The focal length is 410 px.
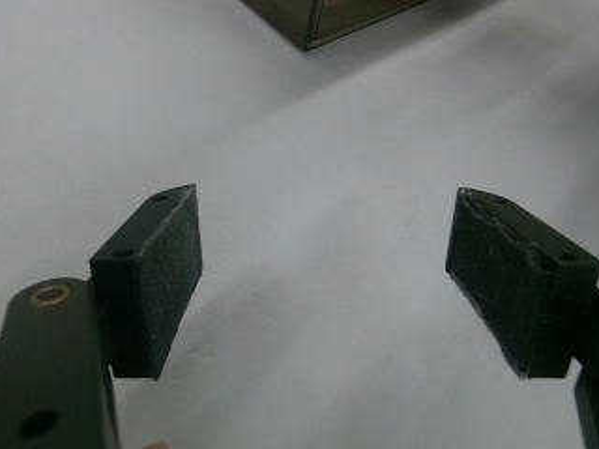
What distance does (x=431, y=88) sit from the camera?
0.686 feet

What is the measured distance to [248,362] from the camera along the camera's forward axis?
124mm

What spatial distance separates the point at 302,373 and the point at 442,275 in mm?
65

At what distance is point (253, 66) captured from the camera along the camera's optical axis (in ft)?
0.639

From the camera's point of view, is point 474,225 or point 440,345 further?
point 440,345

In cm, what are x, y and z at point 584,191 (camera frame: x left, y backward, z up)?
(-13.4, -19.0, 1.5)

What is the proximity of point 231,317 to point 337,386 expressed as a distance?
0.130ft

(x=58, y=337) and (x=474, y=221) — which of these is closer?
(x=58, y=337)

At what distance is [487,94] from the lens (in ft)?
0.705

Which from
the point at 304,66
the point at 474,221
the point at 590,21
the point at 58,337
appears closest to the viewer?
the point at 58,337

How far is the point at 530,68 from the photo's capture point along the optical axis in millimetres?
235

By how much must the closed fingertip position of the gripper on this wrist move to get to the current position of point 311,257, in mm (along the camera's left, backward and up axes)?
(0, -39, -16)

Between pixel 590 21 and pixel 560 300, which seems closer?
pixel 560 300

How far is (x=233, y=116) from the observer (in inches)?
6.92

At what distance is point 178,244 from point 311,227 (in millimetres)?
71

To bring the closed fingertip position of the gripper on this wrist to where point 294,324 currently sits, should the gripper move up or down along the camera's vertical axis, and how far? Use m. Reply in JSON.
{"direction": "down", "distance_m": 0.037}

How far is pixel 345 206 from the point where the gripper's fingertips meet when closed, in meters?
0.055

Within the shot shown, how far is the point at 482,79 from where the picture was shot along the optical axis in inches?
8.71

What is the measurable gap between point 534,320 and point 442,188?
10.7cm

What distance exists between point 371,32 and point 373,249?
0.138 m

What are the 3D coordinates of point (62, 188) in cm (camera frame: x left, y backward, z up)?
(8.5, -14.5, 1.3)

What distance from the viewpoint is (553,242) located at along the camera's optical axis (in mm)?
78

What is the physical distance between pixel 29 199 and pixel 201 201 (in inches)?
2.30

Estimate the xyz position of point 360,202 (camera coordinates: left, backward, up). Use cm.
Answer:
(-2.4, -16.3, 0.9)

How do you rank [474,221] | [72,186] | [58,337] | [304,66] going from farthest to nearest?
[304,66]
[72,186]
[474,221]
[58,337]

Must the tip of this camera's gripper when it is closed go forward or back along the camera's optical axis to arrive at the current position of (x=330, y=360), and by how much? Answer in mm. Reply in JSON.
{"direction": "forward", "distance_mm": 21}

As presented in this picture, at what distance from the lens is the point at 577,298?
7.2cm
